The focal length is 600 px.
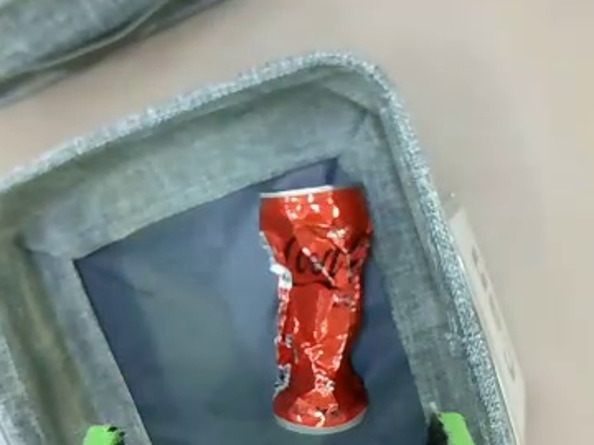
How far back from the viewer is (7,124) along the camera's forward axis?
0.337 metres

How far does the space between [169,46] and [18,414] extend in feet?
0.704

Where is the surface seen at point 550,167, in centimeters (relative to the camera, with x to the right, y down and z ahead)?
(14.2, -3.3, 31.7)

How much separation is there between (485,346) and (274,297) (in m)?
0.122

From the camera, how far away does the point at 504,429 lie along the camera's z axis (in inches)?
9.73

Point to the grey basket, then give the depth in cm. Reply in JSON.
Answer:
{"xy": [10, 304], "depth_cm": 28.9}

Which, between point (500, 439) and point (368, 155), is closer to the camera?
point (500, 439)

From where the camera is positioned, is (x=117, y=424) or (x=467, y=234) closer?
(x=467, y=234)

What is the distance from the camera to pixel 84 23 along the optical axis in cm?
26.7

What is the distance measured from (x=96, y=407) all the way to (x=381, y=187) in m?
0.208

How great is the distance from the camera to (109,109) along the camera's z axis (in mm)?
333

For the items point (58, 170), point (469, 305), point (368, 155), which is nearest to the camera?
point (469, 305)

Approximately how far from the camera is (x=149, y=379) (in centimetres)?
33.1

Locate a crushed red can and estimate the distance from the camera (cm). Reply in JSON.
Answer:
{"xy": [312, 310], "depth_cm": 28.7}

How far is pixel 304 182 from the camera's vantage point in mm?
316

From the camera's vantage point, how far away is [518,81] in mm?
316

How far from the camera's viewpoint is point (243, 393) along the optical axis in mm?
328

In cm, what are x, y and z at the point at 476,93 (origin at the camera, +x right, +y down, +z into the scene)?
(9.9, -7.3, 31.8)

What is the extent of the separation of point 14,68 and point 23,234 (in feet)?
0.320
